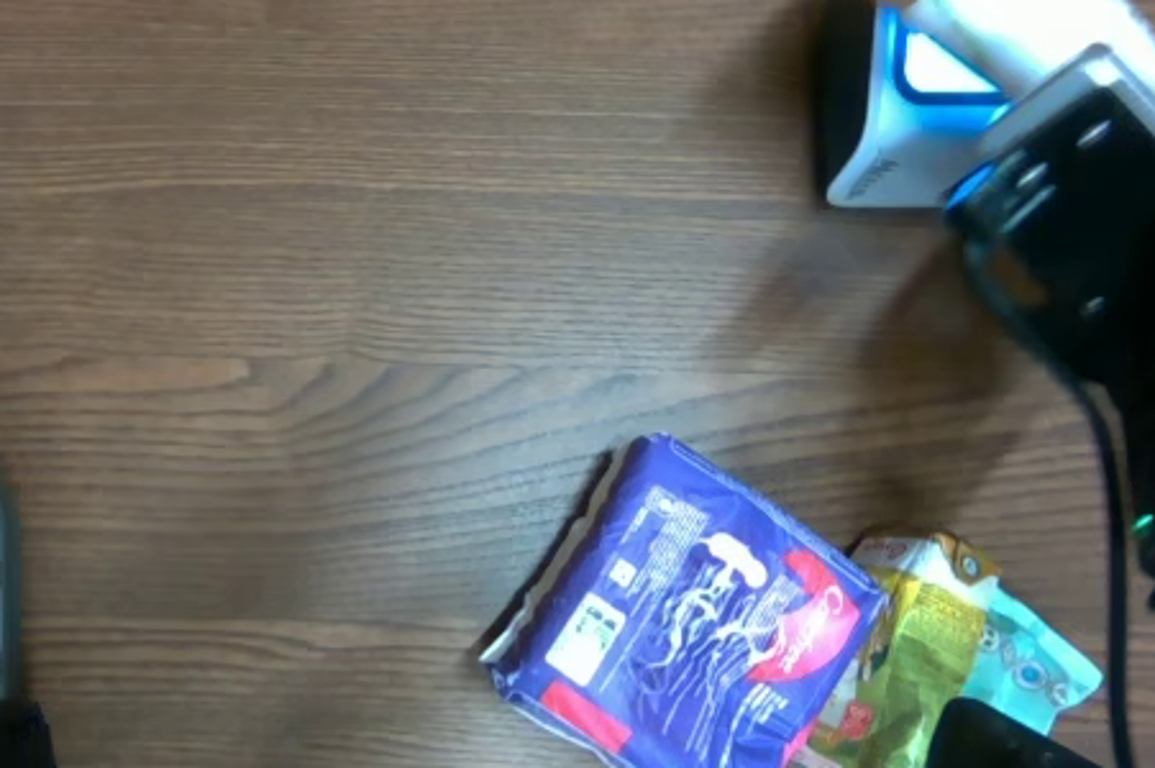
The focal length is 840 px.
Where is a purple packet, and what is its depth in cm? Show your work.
Pixel: (672, 648)
Edges: (605, 760), (772, 505)
Size in the image = √((772 − 605)² + (760 − 505)²) = 305 px
Actual size ≈ 12.6 cm
Distance = focal length × actual size ÷ size in the image = 840 × 12.6 ÷ 305 = 34.7 cm
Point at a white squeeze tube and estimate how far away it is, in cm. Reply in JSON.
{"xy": [1020, 29], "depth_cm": 24.1}
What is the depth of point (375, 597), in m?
0.393
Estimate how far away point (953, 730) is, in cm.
8.5
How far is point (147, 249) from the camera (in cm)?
40.5
